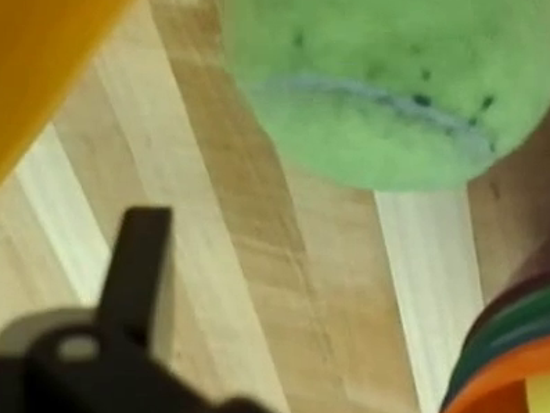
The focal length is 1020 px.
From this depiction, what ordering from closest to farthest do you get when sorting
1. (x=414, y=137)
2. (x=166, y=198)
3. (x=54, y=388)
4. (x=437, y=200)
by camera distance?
(x=54, y=388)
(x=414, y=137)
(x=437, y=200)
(x=166, y=198)

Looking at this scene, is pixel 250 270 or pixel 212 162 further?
pixel 250 270

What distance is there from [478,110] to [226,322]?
19.6 cm

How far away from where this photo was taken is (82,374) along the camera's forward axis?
0.356 feet

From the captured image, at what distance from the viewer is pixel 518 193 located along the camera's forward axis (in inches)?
9.88

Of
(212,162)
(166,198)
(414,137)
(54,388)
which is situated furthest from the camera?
(166,198)

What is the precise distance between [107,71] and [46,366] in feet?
0.606

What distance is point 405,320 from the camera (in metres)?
0.306

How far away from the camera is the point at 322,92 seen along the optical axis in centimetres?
17.0

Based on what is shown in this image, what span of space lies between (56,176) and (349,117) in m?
0.182

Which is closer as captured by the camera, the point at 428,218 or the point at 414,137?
the point at 414,137

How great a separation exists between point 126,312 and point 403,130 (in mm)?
64

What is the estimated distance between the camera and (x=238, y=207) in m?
0.302

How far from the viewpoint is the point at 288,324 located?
333mm

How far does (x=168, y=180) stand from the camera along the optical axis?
0.307 metres

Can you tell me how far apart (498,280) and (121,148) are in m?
0.117

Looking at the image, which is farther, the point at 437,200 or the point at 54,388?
the point at 437,200

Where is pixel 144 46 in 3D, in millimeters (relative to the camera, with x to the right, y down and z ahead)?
(-35, -43, 271)

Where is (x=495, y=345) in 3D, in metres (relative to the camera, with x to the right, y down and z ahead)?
(0.042, 0.026, 0.195)

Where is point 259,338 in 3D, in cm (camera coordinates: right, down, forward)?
(-0.5, 4.4, 34.5)

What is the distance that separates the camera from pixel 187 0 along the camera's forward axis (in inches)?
9.96

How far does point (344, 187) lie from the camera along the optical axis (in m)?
0.276

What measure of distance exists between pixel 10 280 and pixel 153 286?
278 mm
